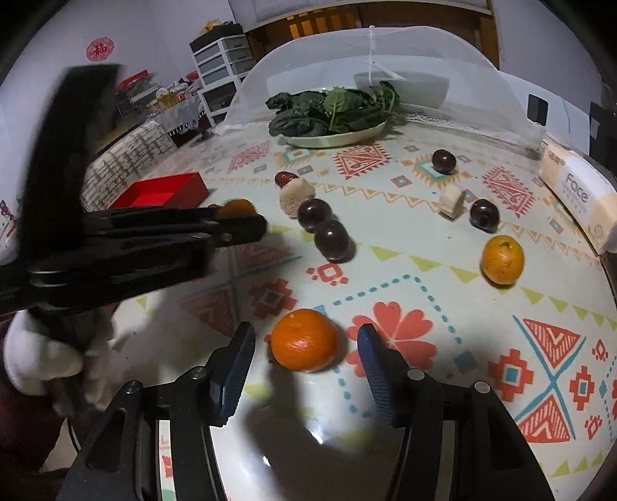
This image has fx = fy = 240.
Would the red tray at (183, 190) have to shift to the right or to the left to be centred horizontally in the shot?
right
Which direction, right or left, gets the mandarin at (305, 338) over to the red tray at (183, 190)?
left
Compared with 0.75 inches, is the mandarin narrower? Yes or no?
No
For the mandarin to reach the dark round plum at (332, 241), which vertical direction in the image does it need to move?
up
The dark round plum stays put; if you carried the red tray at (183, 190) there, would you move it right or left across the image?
right
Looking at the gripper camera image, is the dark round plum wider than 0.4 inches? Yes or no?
Yes
